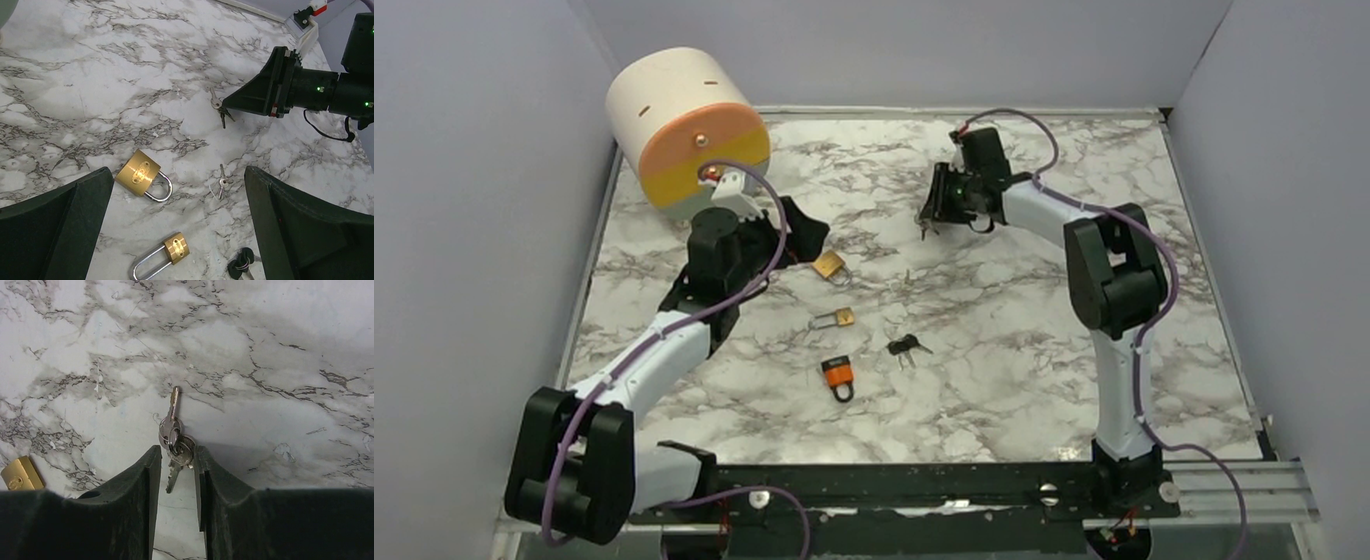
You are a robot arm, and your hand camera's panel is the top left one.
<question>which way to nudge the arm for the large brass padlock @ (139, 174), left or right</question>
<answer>The answer is left.</answer>
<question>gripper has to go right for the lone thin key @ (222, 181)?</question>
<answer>Yes.</answer>
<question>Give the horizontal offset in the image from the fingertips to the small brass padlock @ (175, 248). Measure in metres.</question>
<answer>0.009 meters to the left, more or less.</answer>
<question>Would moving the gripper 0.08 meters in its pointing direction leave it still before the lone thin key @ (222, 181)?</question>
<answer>Yes.</answer>
